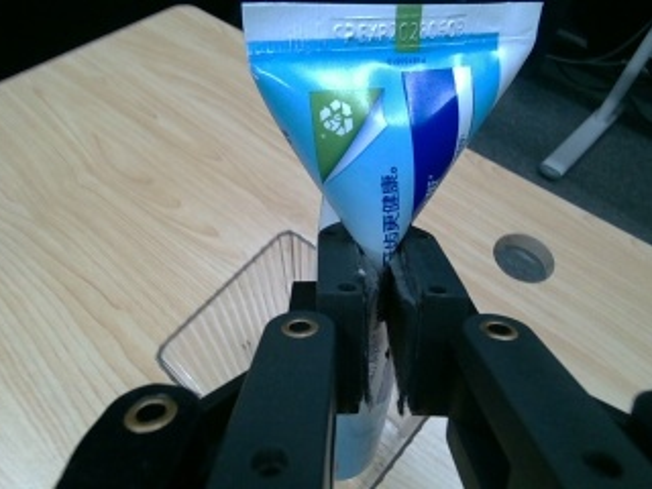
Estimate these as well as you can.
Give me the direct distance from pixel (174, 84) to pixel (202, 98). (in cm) 4.4 cm.
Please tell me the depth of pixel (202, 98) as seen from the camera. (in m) 0.484 m.
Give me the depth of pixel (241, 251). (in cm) 36.3 cm.
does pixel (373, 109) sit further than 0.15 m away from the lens No.
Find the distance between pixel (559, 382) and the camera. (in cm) 6.0 cm.
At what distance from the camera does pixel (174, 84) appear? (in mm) 498 mm.
